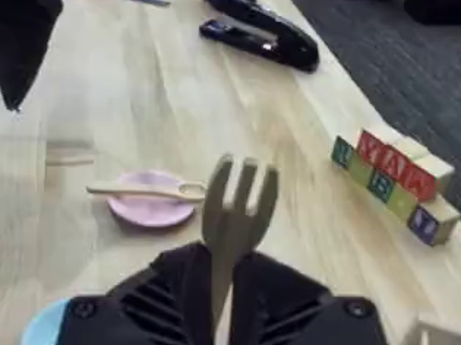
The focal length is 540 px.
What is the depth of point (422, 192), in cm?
50.3
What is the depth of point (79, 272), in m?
0.425
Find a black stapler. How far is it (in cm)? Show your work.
Pixel: (271, 38)
Opposite edges: (253, 52), (268, 11)
Size in pixels = √((268 − 253)² + (52 − 11)²) = 44 px
Actual size ≈ 5.8 cm
Distance from the camera = focal length × actual size ÷ size in pixels = 540 × 5.8 ÷ 44 = 71.2 cm
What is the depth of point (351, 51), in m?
2.955
